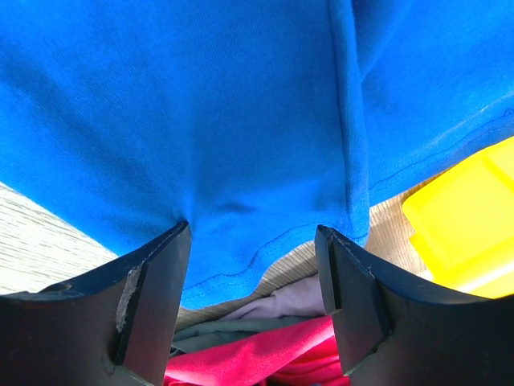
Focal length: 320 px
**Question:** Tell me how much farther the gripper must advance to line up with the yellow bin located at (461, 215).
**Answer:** 0.015 metres

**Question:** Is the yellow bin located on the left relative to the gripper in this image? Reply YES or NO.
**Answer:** NO

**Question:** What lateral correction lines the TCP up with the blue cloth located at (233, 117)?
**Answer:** 0.006 metres left

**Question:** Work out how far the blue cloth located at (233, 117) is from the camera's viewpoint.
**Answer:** 0.111 metres

